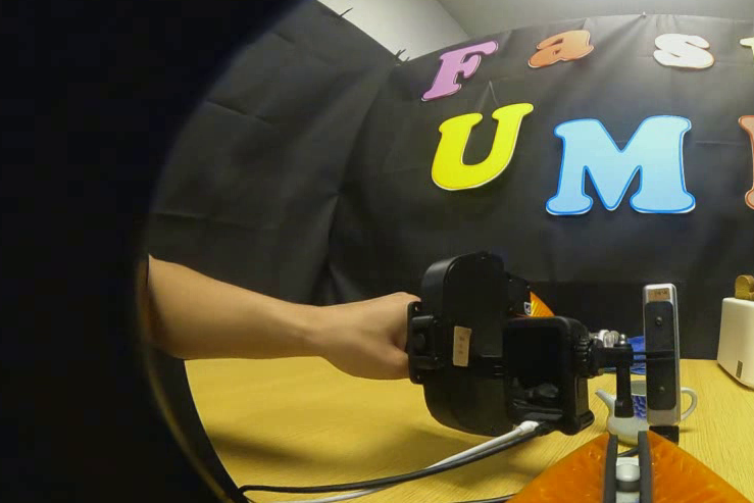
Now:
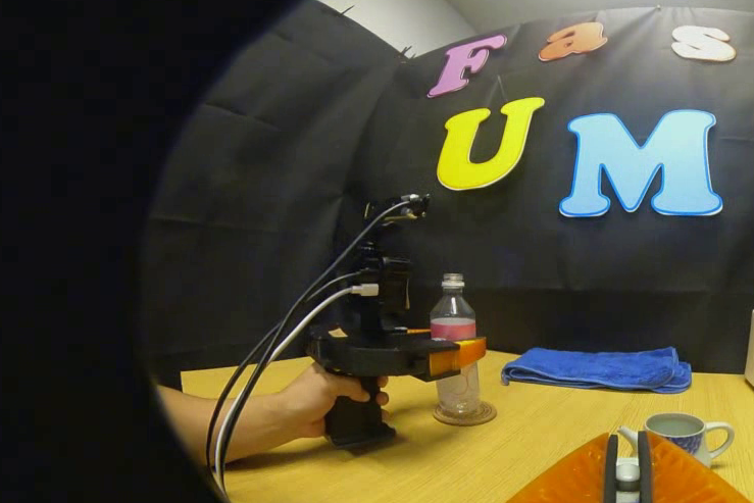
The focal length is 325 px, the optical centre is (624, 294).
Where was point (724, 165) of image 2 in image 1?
[699, 167]
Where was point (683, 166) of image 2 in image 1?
[660, 168]
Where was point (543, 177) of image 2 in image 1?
[531, 177]
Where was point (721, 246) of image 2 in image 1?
[695, 241]
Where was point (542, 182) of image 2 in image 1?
[530, 182]
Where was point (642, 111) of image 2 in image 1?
[623, 117]
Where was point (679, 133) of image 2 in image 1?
[656, 137]
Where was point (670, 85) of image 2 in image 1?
[651, 91]
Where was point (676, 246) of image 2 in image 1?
[653, 241]
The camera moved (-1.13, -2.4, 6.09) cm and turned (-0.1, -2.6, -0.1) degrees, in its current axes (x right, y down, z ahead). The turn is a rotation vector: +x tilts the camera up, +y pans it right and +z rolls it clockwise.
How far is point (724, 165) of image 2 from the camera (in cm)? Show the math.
Same point in image 1: (699, 167)
Lens distortion: too large to triangulate
Estimated depth ≈ 65.0 cm
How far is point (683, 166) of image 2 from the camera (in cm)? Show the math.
Same point in image 1: (660, 168)
Lens distortion: too large to triangulate
Estimated depth ≈ 66.0 cm
